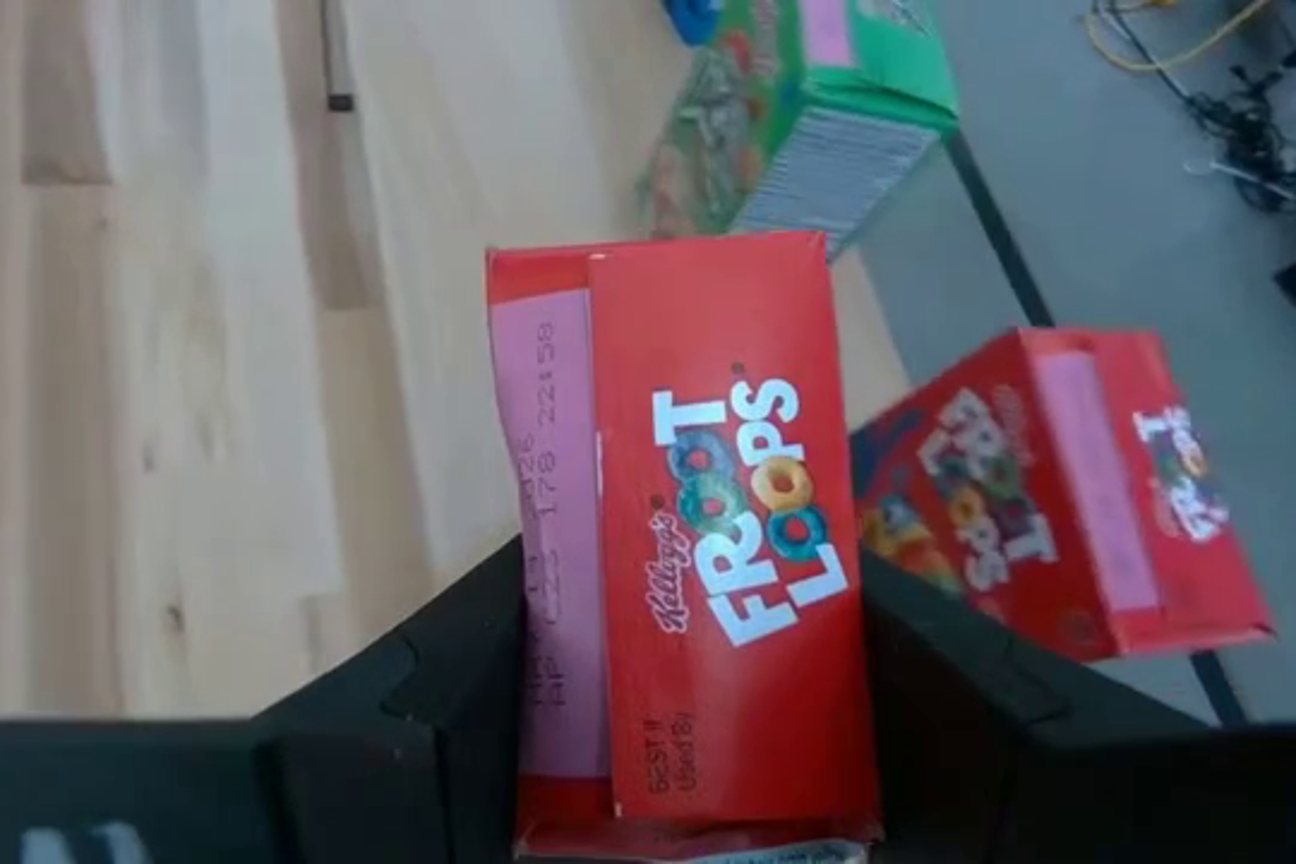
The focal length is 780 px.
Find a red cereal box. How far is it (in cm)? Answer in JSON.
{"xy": [1040, 500], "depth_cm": 16.3}
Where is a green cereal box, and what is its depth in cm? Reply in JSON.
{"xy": [817, 106], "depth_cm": 19.5}
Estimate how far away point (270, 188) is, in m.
0.429
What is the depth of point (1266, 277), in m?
2.025
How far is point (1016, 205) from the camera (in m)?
1.877
